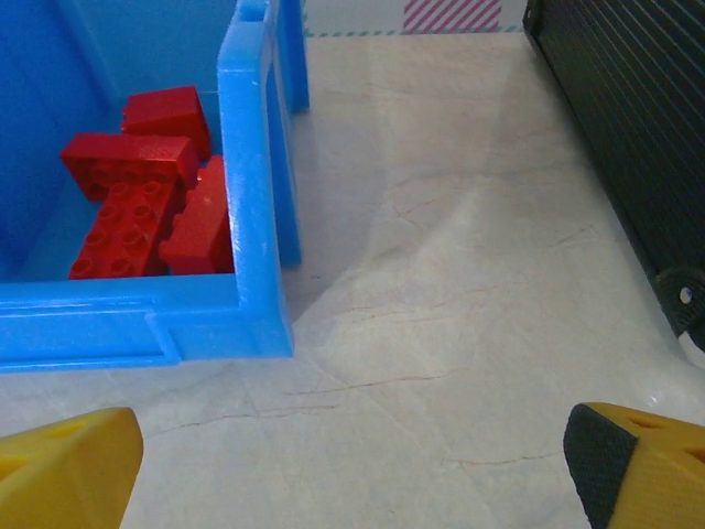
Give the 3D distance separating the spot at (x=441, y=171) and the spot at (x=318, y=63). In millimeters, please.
155 mm
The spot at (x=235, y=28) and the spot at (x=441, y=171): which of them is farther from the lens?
the spot at (x=441, y=171)
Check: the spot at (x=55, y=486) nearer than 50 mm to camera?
no
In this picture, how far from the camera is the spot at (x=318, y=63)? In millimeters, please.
339 mm
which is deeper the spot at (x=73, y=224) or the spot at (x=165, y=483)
the spot at (x=73, y=224)
